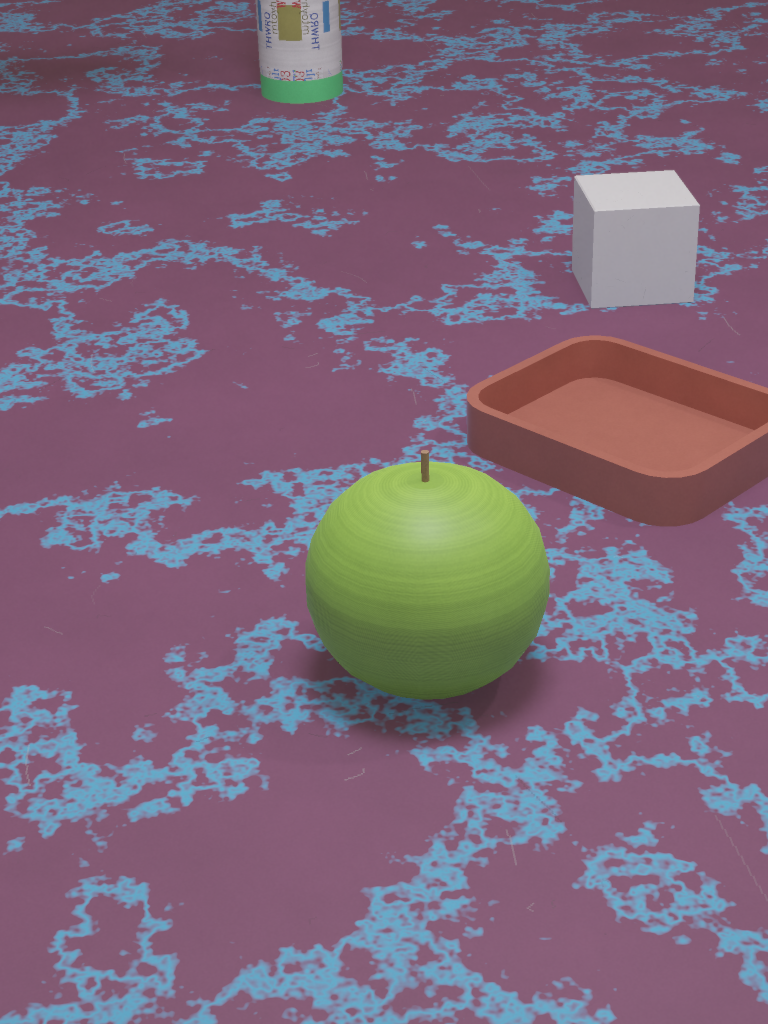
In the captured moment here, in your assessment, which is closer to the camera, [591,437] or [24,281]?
[591,437]

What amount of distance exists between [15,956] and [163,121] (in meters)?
0.757

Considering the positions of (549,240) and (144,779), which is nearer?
(144,779)

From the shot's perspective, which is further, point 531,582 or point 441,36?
point 441,36

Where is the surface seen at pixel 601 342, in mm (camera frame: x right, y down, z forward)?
(95, -74, 756)

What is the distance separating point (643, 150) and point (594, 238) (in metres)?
0.249

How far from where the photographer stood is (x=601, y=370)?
30.02 inches

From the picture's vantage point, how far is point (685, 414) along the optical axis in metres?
0.731

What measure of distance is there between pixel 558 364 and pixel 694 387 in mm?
60

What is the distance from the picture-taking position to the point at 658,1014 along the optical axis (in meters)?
0.443

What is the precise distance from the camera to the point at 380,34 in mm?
1301

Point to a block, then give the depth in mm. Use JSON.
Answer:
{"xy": [634, 239], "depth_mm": 822}

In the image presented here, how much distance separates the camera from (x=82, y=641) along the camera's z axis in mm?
600

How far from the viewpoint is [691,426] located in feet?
2.367

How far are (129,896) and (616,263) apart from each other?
449 mm

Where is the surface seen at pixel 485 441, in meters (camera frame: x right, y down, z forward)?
(0.041, -0.029, 0.704)

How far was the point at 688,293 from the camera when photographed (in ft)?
2.752

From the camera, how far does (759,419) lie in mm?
713
